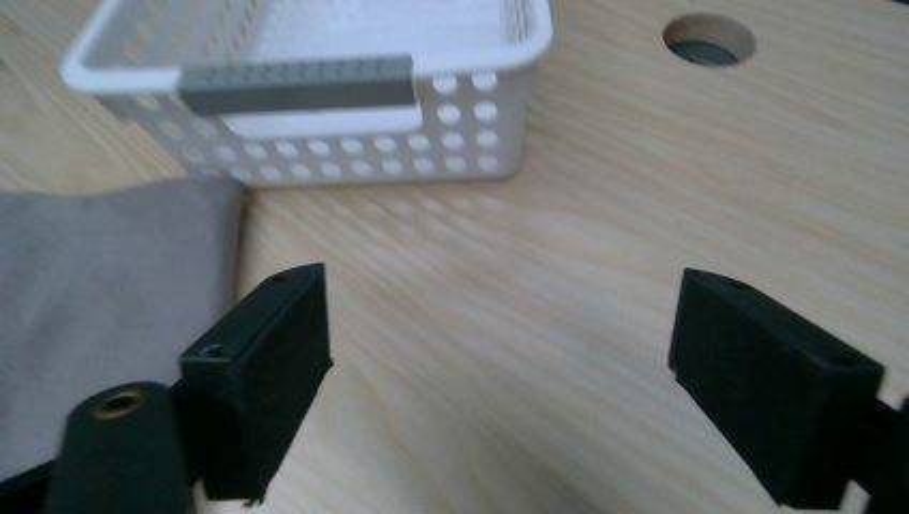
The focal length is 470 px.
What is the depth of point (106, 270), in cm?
18.8
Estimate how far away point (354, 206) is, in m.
0.217
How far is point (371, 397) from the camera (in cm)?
17.2
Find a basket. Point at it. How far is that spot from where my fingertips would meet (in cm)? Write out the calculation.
Where the fingertips would meet: at (490, 283), depth ≈ 11.2 cm
Basket: at (322, 86), depth ≈ 15.3 cm
Forward = object depth - fingertip depth = 15.3 - 11.2 = 4.1 cm
Right of the fingertips ≈ -5.2 cm
Down from the fingertips ≈ -6.2 cm
Straight-line distance = sqrt(forward^2 + right^2 + down^2) = sqrt(4.1^2 + (-5.2)^2 + (-6.2)^2) = 9.1 cm
